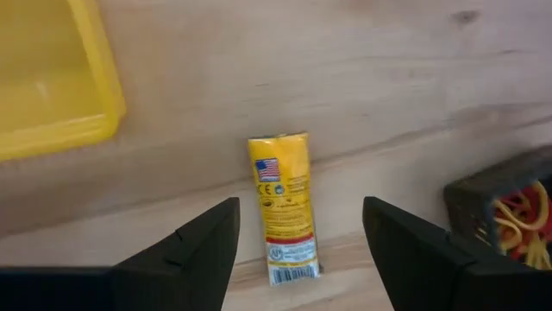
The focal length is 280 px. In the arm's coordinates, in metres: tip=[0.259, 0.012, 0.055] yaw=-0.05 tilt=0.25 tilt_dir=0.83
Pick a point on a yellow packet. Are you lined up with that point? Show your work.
Yellow packet: at (283, 207)
Going straight down, the gripper lands at: (281, 177)
Gap right in the picture: about 0.001 m
Gap up in the picture: about -0.018 m
Picture right, in the arm's axes = (cos(yaw), sin(yaw)) = (cos(-0.05), sin(-0.05)) = (0.999, -0.050)
Picture up, in the arm's axes = (-sin(yaw), cos(yaw)) = (0.050, 0.999)
Move = gap right * picture right + gap up * picture up = 0.001 * (0.999, -0.050) + (-0.018) * (0.050, 0.999) = (0.000, -0.018) m
Target = tip + move = (0.259, 0.012) + (0.000, -0.018) = (0.259, -0.006) m
Distance to move = sqrt(0.000^2 + (-0.018)^2) = 0.018 m
Lined up (within 0.02 m)? 0.018 < 0.02, so yes
